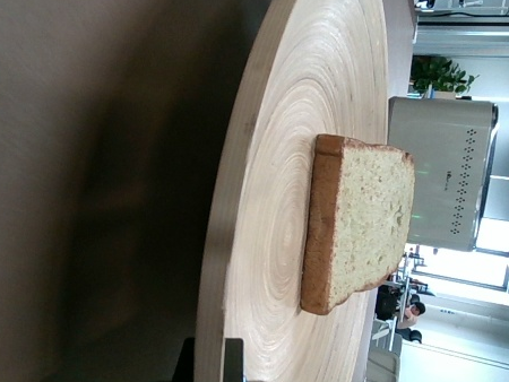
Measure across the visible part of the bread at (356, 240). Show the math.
Physical size ≈ 10.2 cm
Endpoints: (351, 295), (367, 143)
Apparent size = √((367 − 351)² + (295 − 143)²) = 153 px
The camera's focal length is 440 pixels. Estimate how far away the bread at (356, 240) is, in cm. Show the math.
Distance from the camera = focal length × physical size ÷ apparent size = 440 × 10.2 ÷ 153 = 29.3 cm
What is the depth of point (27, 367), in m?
0.113
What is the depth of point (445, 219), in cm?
71.3
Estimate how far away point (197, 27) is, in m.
0.167
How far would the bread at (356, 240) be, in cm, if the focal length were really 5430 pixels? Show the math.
Distance from the camera = focal length × physical size ÷ apparent size = 5430 × 10.2 ÷ 153 = 362.0 cm
